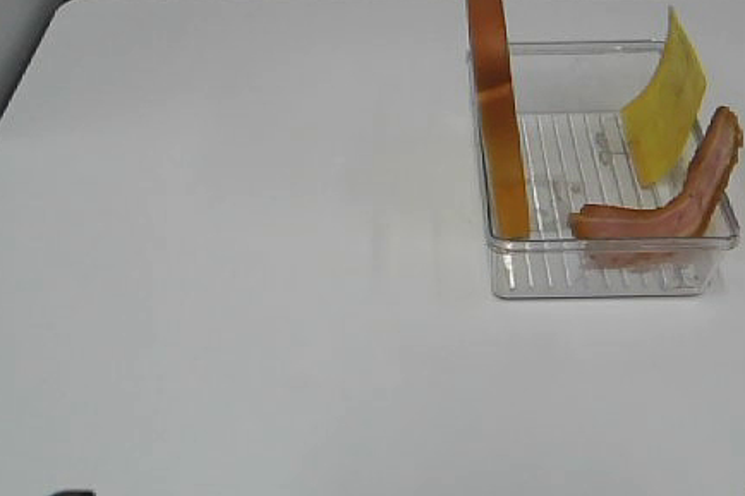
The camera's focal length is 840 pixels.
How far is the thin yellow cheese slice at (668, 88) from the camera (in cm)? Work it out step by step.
Real span ≈ 8.7 cm
Edge pixels: (636, 173), (688, 36)
Apparent span = √((688 − 636)² + (173 − 36)²) = 147 px
Depth = focal length × real span / apparent span = 840 × 8.7 / 147 = 49.7 cm
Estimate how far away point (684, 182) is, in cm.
53.2
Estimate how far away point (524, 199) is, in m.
0.485
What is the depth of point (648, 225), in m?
0.512
